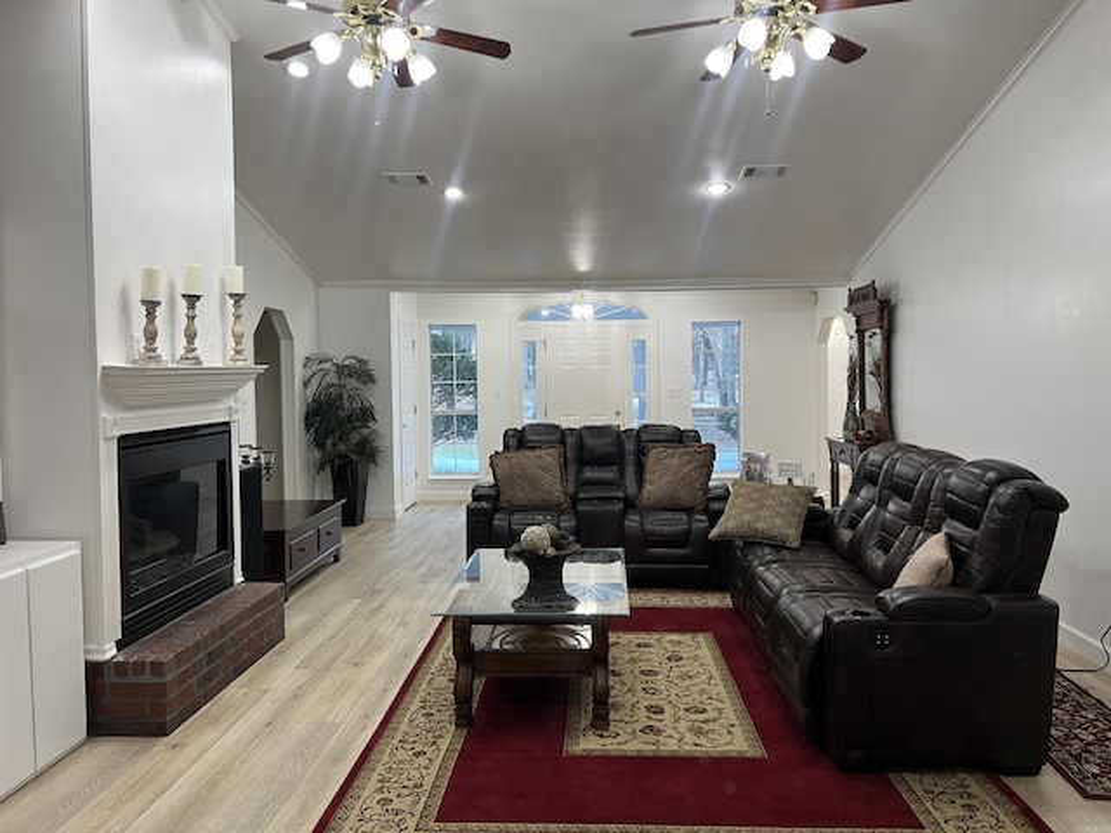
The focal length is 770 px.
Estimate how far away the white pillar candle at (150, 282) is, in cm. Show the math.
Edge pixels: (150, 266), (150, 301)
True size ≈ 14.5 cm
Apparent size = 301 - 266 = 35 px
Depth = focal length * true size / apparent size = 770 * 14.5 / 35 = 319.0 cm
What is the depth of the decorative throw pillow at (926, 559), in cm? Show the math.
Edge pixels: (896, 577), (953, 577)
True size ≈ 21.0 cm
Apparent size = 953 - 896 = 57 px
Depth = focal length * true size / apparent size = 770 * 21.0 / 57 = 283.7 cm
